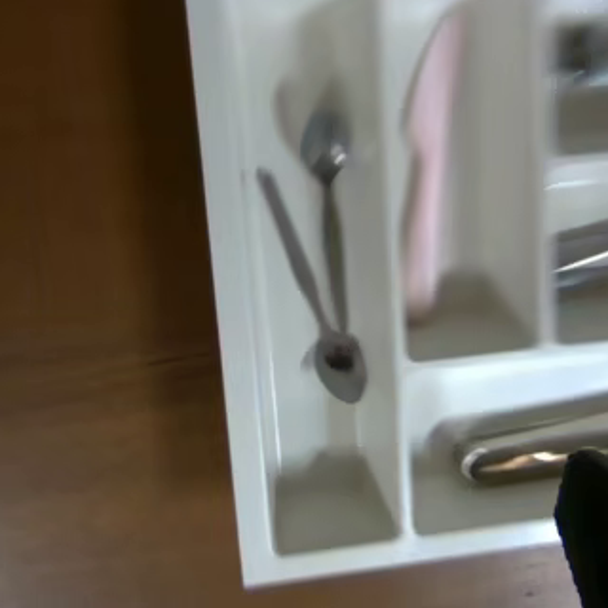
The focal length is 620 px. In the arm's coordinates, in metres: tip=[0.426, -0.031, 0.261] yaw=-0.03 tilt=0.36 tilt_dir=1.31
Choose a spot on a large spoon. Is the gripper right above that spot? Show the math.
Large spoon: at (339, 363)
Where the gripper would land: (232, 286)
Gap right in the picture ≈ 0.065 m
Gap up in the picture ≈ -0.052 m
Picture right, in the arm's axes = (cos(yaw), sin(yaw)) = (cos(-0.03), sin(-0.03)) = (1.000, -0.030)
Picture up, in the arm's axes = (-sin(yaw), cos(yaw)) = (0.030, 1.000)
Move = gap right * picture right + gap up * picture up = 0.065 * (1.000, -0.030) + (-0.052) * (0.030, 1.000) = (0.063, -0.054) m
Goal = tip + move = (0.426, -0.031) + (0.063, -0.054) = (0.489, -0.085) m
Length of the move = sqrt(0.063^2 + (-0.054)^2) = 0.083 m
Lined up (within 0.02 m)? 0.083 >= 0.02, so no
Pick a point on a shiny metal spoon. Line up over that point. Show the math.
Shiny metal spoon: at (327, 133)
Where the gripper would land: (232, 286)
Gap right in the picture ≈ 0.054 m
Gap up in the picture ≈ 0.082 m
Picture right, in the arm's axes = (cos(yaw), sin(yaw)) = (cos(-0.03), sin(-0.03)) = (1.000, -0.030)
Picture up, in the arm's axes = (-sin(yaw), cos(yaw)) = (0.030, 1.000)
Move = gap right * picture right + gap up * picture up = 0.054 * (1.000, -0.030) + 0.082 * (0.030, 1.000) = (0.056, 0.080) m
Goal = tip + move = (0.426, -0.031) + (0.056, 0.080) = (0.482, 0.049) m
Length of the move = sqrt(0.056^2 + 0.080^2) = 0.098 m
Already lined up (within 0.02 m)? 0.098 >= 0.02, so no
